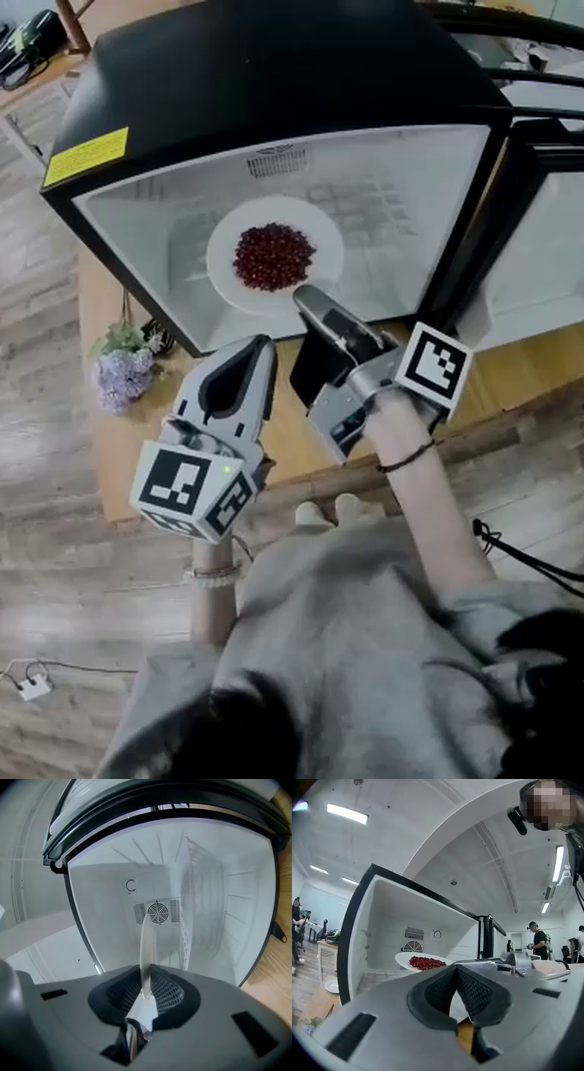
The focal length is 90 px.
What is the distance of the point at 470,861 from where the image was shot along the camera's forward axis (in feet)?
6.78

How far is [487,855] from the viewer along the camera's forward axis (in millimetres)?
1711

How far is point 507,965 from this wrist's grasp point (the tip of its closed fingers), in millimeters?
90

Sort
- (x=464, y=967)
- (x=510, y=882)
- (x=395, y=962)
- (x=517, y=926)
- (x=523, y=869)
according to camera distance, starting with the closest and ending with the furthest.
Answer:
(x=464, y=967) → (x=395, y=962) → (x=523, y=869) → (x=510, y=882) → (x=517, y=926)

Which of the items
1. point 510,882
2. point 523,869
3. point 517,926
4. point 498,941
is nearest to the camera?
point 498,941

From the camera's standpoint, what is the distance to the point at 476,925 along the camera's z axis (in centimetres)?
33.2

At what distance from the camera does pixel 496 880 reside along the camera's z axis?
2350 millimetres

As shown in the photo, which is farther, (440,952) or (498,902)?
(498,902)

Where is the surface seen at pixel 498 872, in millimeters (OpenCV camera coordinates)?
(1794, -1647, 1967)

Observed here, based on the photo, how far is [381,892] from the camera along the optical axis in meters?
0.18

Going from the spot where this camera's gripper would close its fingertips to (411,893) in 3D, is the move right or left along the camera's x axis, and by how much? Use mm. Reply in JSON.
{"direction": "left", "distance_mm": 90}

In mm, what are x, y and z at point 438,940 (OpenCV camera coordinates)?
(1, 80, 456)

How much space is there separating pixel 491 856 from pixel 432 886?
96.48 inches

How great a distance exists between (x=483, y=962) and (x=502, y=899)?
4341 millimetres

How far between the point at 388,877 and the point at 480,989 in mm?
236

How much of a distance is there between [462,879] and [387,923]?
315.9cm

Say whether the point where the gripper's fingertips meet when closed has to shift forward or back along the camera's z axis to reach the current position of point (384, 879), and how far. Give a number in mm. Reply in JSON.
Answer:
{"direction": "forward", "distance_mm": 51}

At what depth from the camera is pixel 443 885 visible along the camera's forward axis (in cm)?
332.9

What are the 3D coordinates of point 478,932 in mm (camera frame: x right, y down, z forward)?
(163, 30, 325)

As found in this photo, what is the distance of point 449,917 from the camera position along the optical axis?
31.6cm

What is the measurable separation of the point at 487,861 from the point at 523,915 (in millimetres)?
3625

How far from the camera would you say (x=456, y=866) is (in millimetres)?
2349

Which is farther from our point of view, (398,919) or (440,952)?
(440,952)

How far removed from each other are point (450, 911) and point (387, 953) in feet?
0.94

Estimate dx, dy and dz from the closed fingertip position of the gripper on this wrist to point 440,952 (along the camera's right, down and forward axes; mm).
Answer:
(-16, 97, 345)

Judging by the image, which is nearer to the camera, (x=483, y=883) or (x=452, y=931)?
(x=452, y=931)

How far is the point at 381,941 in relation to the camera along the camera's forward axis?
0.31m
